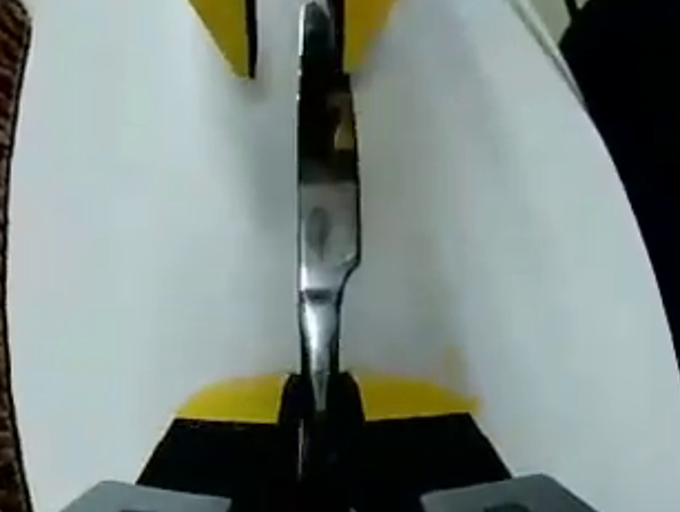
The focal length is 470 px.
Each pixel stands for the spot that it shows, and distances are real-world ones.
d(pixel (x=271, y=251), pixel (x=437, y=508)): 3.7 inches
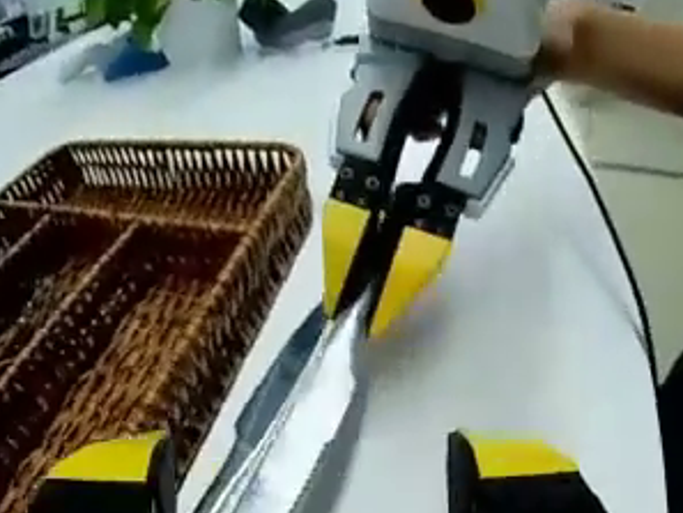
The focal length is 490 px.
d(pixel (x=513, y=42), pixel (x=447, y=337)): 6.1 inches
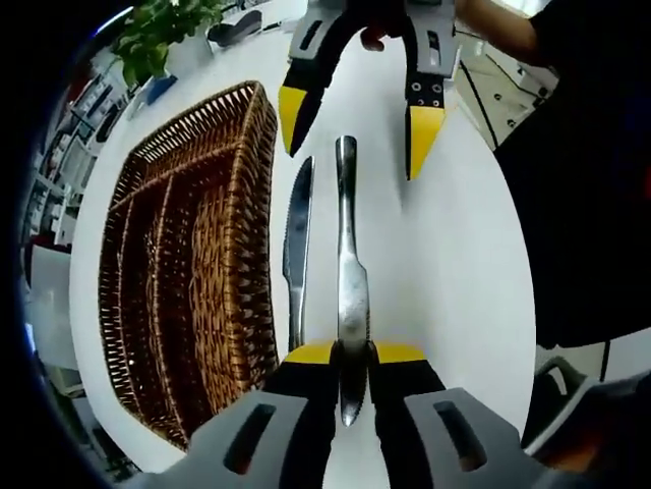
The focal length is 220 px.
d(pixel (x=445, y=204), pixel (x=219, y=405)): 10.5 inches
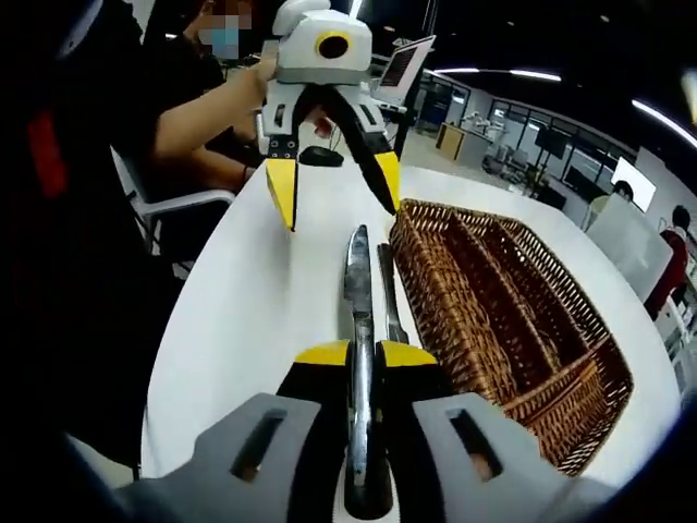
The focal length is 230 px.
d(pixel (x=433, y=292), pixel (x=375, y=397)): 4.3 inches
